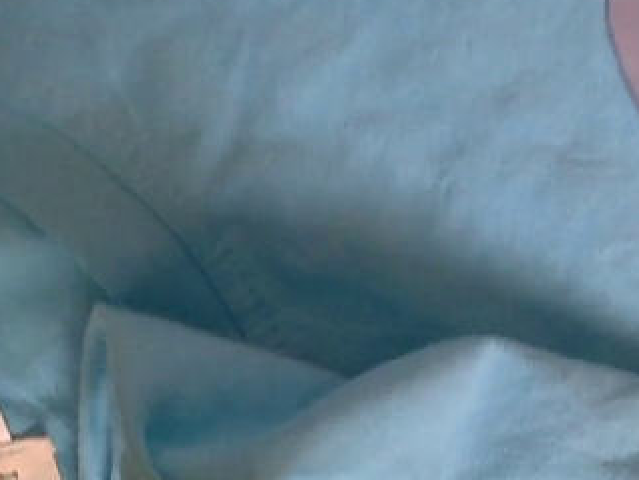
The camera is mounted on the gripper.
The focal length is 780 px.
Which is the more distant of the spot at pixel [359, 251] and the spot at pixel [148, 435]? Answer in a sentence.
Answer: Of the spot at pixel [359, 251] and the spot at pixel [148, 435], the one sitting further away is the spot at pixel [359, 251].
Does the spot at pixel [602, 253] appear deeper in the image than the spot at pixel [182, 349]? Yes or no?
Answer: yes
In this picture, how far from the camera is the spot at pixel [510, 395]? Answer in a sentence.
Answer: The camera depth at the spot at pixel [510, 395] is 136 millimetres.
